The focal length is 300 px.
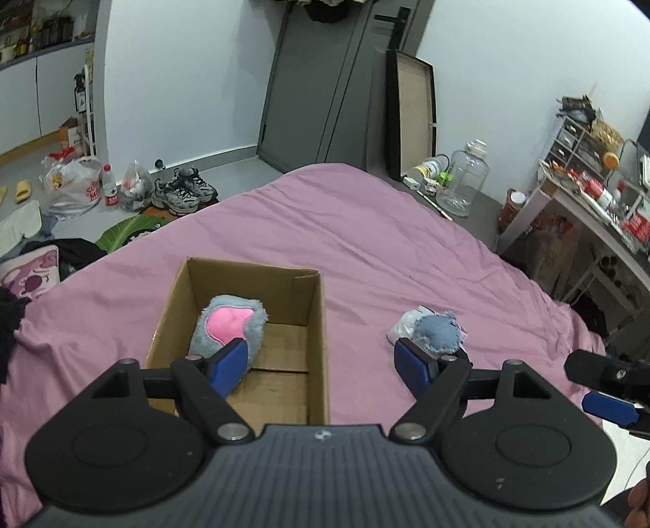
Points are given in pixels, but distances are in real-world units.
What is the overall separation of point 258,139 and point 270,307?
152.6cm

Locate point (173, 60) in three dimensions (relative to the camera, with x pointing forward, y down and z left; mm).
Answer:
(904, -869, 612)

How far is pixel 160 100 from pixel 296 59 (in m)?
0.680

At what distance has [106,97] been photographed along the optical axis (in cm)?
78.8

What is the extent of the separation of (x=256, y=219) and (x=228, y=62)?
3.671 ft

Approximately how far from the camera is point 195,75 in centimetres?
103.6

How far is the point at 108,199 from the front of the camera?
100.3 cm

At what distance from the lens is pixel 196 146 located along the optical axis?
4.293ft

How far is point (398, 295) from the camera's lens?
435 millimetres

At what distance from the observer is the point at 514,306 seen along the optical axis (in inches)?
18.91

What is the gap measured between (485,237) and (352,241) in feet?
1.439

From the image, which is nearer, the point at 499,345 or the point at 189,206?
the point at 499,345

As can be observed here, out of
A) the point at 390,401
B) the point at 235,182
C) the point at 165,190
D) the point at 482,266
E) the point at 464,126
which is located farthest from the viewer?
the point at 235,182

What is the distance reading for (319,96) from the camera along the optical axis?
1245mm

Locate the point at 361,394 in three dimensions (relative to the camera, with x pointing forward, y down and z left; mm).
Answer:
(311, 134, -43)

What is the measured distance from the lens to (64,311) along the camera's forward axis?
283 millimetres

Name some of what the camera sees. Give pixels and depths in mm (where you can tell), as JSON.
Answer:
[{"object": "open cardboard box", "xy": [314, 325]}, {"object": "cluttered desk", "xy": [589, 203]}, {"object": "cushion", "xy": [30, 274]}, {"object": "glass jug", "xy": [465, 183]}, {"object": "pink bedsheet", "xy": [365, 236], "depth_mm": 527}]

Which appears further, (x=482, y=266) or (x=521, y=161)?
(x=521, y=161)
